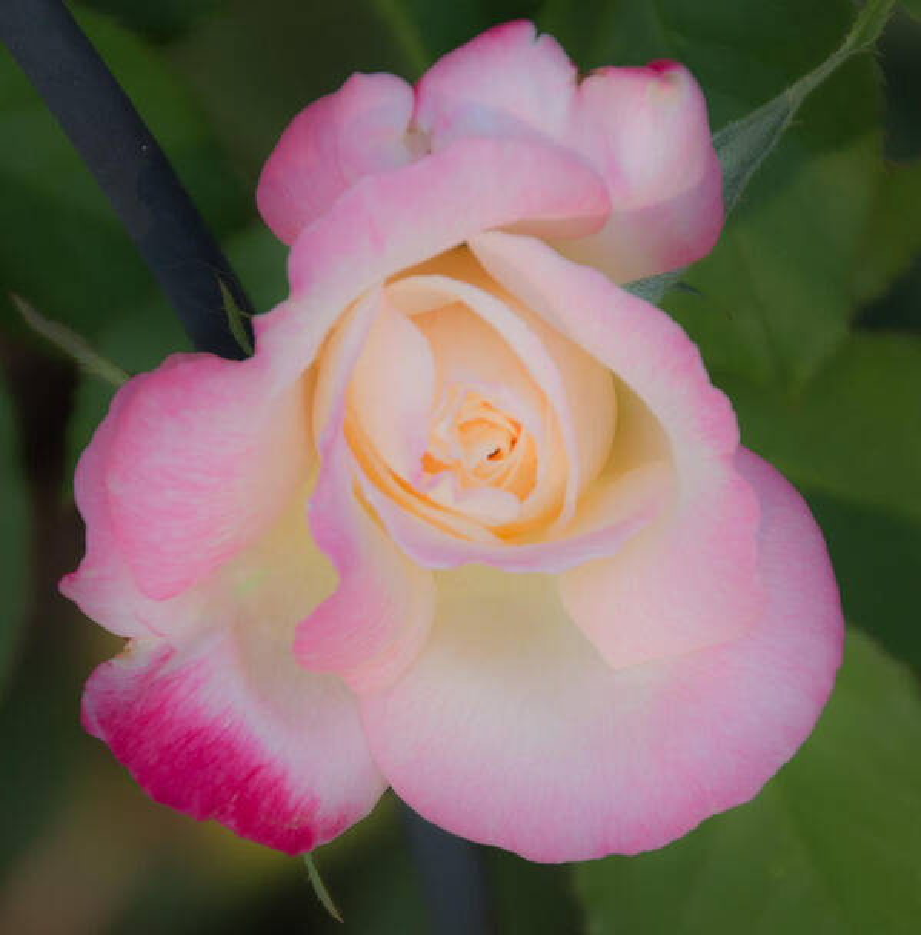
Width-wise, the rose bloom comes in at 92 mm.
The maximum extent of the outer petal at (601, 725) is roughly 58 mm.
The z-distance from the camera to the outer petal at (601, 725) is 227 mm.
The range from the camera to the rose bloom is 222 mm.
